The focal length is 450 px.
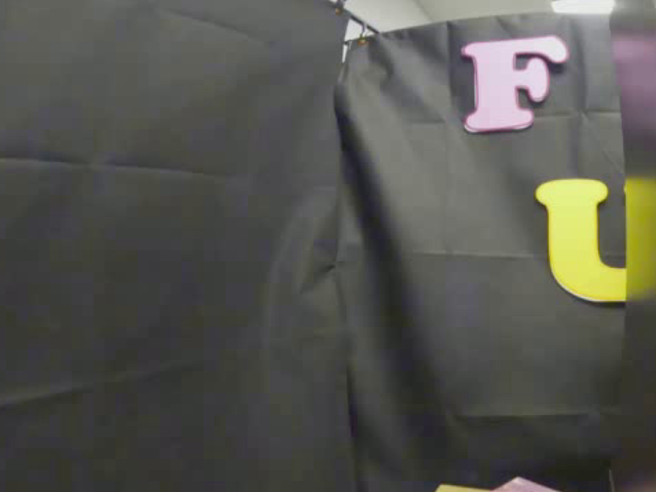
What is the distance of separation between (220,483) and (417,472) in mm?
507

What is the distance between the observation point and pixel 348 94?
3.864ft

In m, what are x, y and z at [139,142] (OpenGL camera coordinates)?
(-0.387, 0.235, -0.803)

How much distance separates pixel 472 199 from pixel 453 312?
305mm

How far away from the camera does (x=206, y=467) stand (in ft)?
2.699

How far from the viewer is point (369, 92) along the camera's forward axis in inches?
46.07

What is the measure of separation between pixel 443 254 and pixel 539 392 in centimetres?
42.3

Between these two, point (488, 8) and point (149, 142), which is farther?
point (488, 8)

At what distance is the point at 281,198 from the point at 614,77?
2.881ft

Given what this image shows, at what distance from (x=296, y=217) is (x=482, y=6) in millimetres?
2316

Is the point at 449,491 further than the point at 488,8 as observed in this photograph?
No

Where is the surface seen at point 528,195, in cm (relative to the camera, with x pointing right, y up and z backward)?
(44.8, 14.0, -92.4)

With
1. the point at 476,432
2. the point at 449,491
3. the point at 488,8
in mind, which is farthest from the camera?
the point at 488,8

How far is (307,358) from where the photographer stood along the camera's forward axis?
1018 millimetres

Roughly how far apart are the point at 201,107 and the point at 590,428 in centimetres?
117.2

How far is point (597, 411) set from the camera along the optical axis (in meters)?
0.759

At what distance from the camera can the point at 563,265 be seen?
0.856 m

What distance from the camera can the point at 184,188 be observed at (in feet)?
2.858

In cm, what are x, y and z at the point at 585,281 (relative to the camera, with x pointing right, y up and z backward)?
(54.7, -7.7, -82.6)

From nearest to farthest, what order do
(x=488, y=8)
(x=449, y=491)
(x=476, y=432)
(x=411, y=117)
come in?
(x=449, y=491)
(x=476, y=432)
(x=411, y=117)
(x=488, y=8)

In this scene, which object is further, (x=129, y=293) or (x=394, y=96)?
(x=394, y=96)

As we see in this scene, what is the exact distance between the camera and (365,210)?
1097 mm

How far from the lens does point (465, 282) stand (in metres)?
0.954
